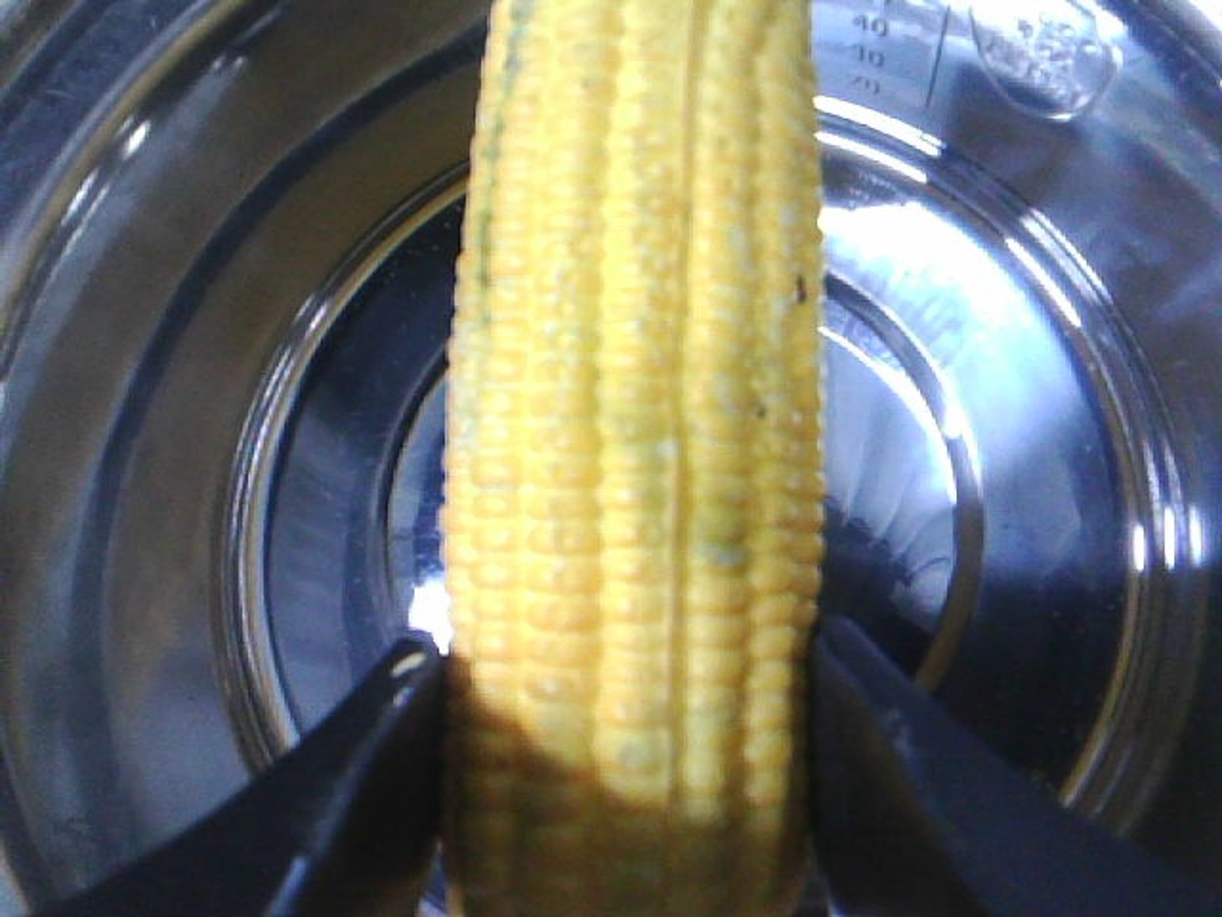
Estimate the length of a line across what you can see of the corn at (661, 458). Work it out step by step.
Actual size: about 4.3 cm
Opposite edges: (447, 458), (820, 458)
Size in the image = 820 - 447 = 373 px
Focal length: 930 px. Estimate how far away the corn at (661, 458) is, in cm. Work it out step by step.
Distance from the camera = focal length * actual size / size in the image = 930 * 4.3 / 373 = 10.7 cm
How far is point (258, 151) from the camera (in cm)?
18.1
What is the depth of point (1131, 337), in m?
0.172
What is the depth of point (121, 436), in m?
0.178
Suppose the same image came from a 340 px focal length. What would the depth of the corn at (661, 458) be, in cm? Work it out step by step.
Distance from the camera = focal length * actual size / size in the image = 340 * 4.3 / 373 = 3.9 cm
